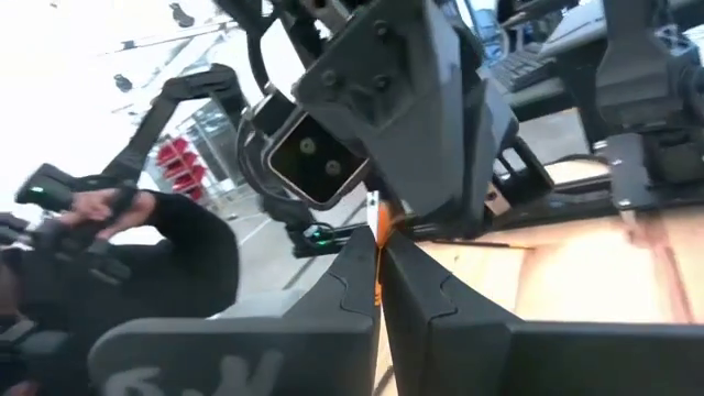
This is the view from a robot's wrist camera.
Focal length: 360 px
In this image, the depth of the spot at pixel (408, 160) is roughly 10.9 centimeters.
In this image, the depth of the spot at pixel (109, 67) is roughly 404.5 centimeters.
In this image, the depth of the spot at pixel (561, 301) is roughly 35.0 centimeters.
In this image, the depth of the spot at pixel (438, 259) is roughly 52.0 centimeters.
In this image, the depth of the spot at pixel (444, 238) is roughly 54.7 centimeters.
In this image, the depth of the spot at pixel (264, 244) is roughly 365.6 centimeters.
